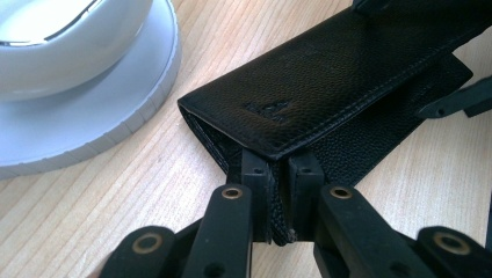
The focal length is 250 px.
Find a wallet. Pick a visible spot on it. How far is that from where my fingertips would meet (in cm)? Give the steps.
Where the fingertips would meet: pixel (267, 155), depth: about 11.4 cm
Wallet: pixel (326, 97), depth: about 9.6 cm
Ahead = object depth - fingertip depth = 9.6 - 11.4 = -1.8 cm
Right of the fingertips: about 2.1 cm
Down from the fingertips: about -2.3 cm
Distance = sqrt(ahead^2 + right^2 + down^2) = sqrt((-1.8)^2 + 2.1^2 + (-2.3)^2) = 3.6 cm
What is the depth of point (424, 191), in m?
0.15
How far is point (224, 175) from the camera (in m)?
0.14
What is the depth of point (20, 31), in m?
0.15
